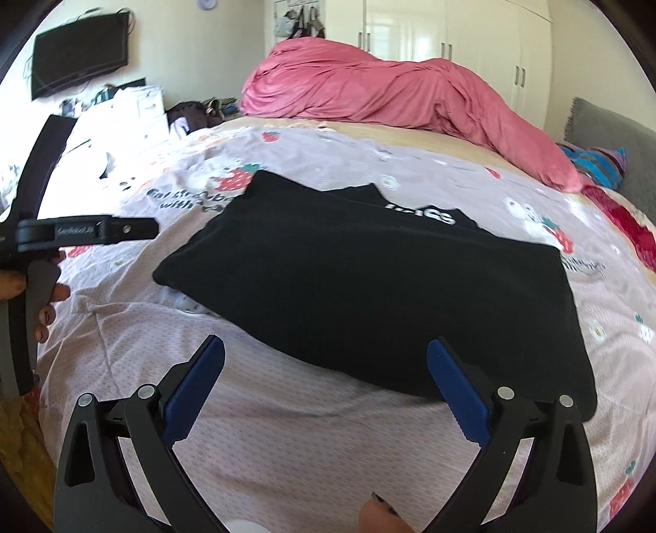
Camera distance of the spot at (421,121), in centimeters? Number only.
92.7
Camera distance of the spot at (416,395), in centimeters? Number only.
13.7
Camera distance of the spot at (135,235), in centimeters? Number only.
15.0
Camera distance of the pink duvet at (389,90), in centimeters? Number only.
85.3
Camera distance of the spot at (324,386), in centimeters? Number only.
15.2
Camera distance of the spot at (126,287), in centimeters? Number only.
20.3
